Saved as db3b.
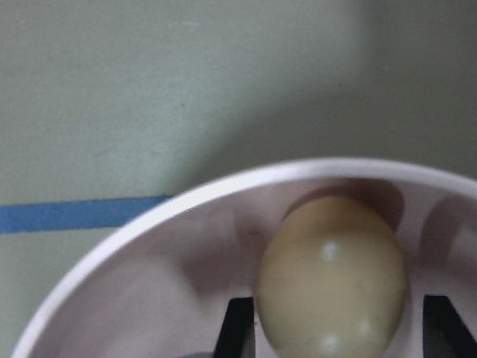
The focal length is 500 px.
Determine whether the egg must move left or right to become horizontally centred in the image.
left

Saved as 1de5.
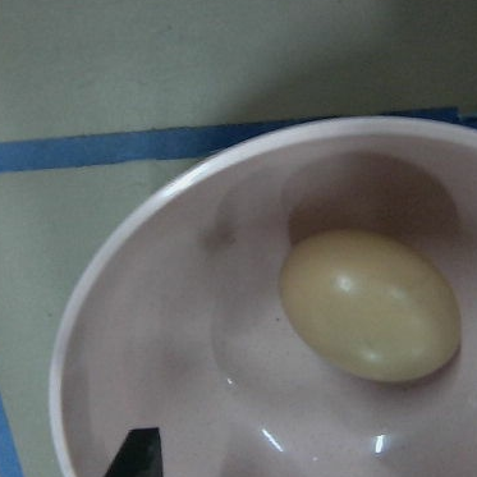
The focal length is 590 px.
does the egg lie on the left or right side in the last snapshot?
right

